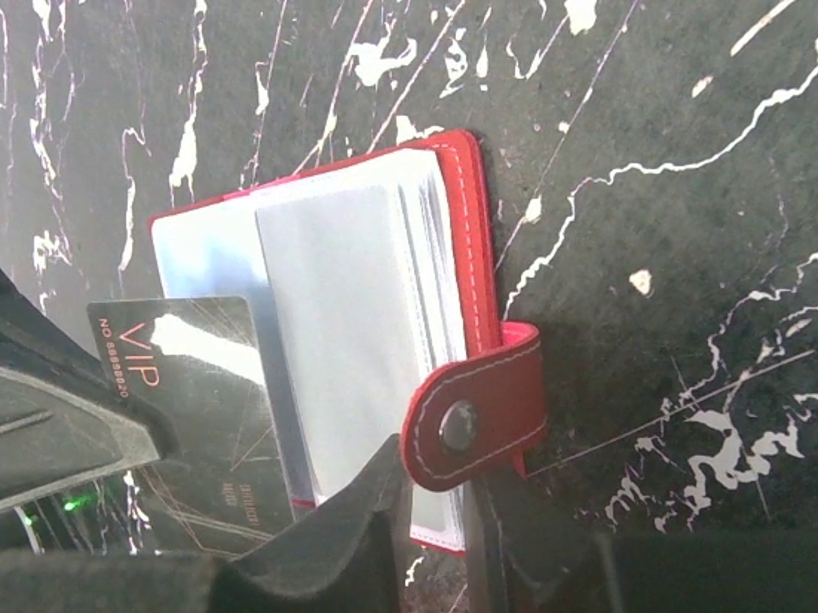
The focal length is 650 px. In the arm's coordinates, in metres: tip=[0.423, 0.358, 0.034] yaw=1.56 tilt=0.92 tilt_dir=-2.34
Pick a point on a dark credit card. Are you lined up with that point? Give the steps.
Dark credit card: at (178, 355)
Where the gripper would land if it went straight down: (472, 429)
Offset right in the image ≈ -0.084 m
Offset up in the image ≈ 0.009 m
Image right, in the arm's axes = (cos(yaw), sin(yaw)) = (cos(1.56), sin(1.56)) = (0.011, 1.000)
Image up, in the arm's axes = (-sin(yaw), cos(yaw)) = (-1.000, 0.011)
Move = offset right × image right + offset up × image up = -0.084 × (0.011, 1.000) + 0.009 × (-1.000, 0.011) = (-0.010, -0.084) m
New position = tip + move = (0.423, 0.358) + (-0.010, -0.084) = (0.413, 0.274) m
Length of the move = √((-0.010)² + (-0.084)²) = 0.085 m
Lined up (within 0.02 m)? 0.085 ≥ 0.02, so no
